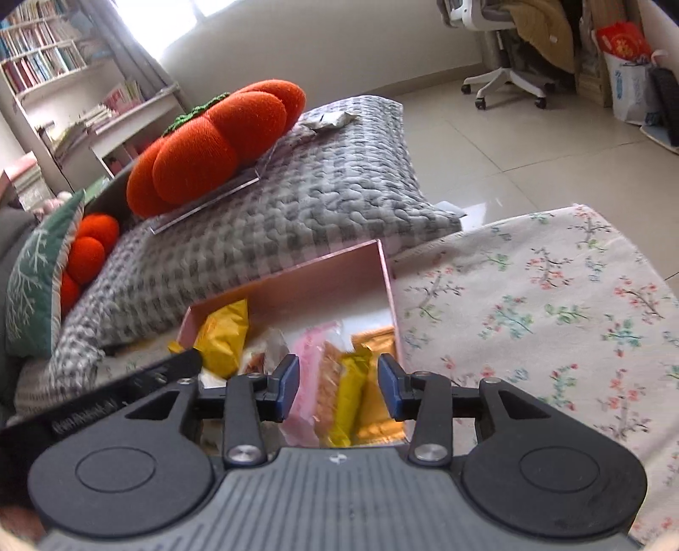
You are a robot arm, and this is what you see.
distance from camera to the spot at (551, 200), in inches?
29.2
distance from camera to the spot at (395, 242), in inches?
13.0
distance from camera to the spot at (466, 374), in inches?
9.1
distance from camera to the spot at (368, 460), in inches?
2.2
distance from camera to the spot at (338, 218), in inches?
13.5
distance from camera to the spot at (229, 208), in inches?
17.5
